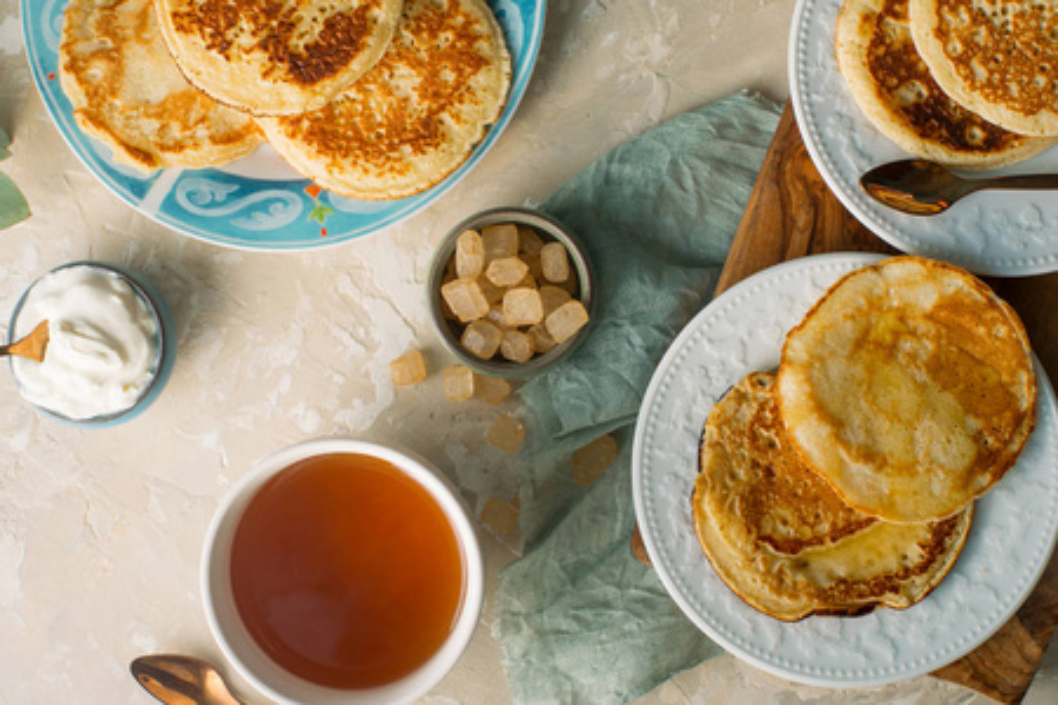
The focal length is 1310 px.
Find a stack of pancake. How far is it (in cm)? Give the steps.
Location: (866, 445)
Endpoints: (744, 595), (988, 290)
Size in pixels = sqrt((988 - 744)^2 + (595 - 290)^2) = 391 px
Real size ≈ 15.0 cm
Distance = focal length * real size / size in pixels = 1310 * 15.0 / 391 = 50.3 cm
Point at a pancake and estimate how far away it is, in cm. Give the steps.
Location: (802, 522)
Endpoints: (701, 454), (918, 600)
Size in pixels = sqrt((918 - 701)^2 + (600 - 454)^2) = 262 px
Real size ≈ 10.3 cm
Distance = focal length * real size / size in pixels = 1310 * 10.3 / 262 = 51.5 cm
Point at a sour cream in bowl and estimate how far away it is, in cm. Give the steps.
Location: (95, 344)
Endpoints: (88, 424), (99, 264)
Size in pixels = sqrt((99 - 88)^2 + (424 - 264)^2) = 160 px
Real size ≈ 6.9 cm
Distance = focal length * real size / size in pixels = 1310 * 6.9 / 160 = 56.5 cm
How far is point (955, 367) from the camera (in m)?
0.503
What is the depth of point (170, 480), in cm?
60.5
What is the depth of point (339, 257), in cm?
59.6
